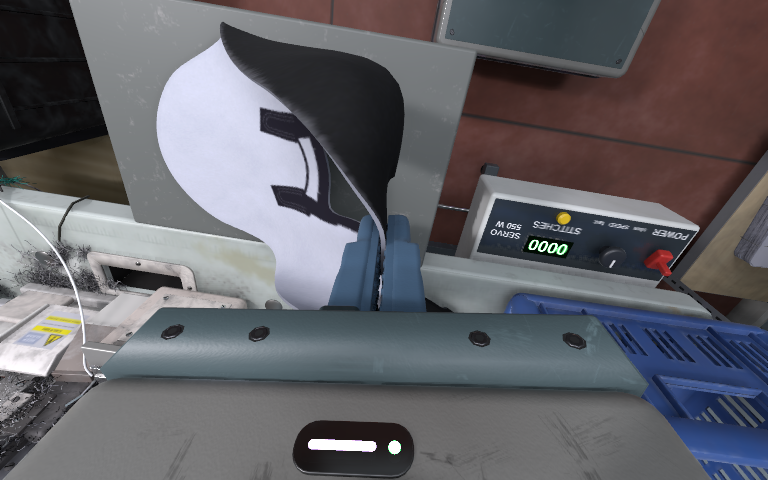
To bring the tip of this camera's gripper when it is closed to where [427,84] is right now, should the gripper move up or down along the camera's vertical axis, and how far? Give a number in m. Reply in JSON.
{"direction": "up", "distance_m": 0.129}

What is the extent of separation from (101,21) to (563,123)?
3.571ft

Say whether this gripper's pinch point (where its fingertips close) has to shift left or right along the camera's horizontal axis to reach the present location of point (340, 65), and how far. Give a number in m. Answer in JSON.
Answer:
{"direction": "left", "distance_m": 0.020}

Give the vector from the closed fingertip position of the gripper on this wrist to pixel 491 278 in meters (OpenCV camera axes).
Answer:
(0.126, 0.050, 0.200)

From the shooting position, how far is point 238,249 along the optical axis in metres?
0.364

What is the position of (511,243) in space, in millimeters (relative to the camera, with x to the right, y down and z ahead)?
(159, 4, 384)

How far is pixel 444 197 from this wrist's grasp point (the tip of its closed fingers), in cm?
99.2

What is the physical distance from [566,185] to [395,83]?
3.675 feet

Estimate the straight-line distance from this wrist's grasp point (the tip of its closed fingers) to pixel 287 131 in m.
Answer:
0.153

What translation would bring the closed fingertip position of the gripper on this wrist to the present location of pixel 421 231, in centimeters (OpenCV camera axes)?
(4.0, -0.5, 17.2)

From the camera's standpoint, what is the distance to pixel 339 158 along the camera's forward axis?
0.410 feet

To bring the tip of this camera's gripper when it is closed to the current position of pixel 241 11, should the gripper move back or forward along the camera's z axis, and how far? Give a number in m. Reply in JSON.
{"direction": "forward", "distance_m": 0.083}

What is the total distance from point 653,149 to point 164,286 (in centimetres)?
134.2

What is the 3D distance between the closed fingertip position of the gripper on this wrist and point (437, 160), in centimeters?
15.9

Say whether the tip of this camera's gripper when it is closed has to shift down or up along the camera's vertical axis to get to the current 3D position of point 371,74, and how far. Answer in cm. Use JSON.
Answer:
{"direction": "up", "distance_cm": 7.0}

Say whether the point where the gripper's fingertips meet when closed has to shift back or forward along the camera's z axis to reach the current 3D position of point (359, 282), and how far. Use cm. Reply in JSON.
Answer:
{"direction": "back", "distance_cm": 5.6}

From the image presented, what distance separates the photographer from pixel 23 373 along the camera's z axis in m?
0.308

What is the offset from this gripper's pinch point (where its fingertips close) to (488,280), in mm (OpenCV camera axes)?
(123, 52, 201)

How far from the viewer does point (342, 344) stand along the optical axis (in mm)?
68

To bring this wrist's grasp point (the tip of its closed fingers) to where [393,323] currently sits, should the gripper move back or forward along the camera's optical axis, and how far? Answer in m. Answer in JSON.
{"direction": "back", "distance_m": 0.090}
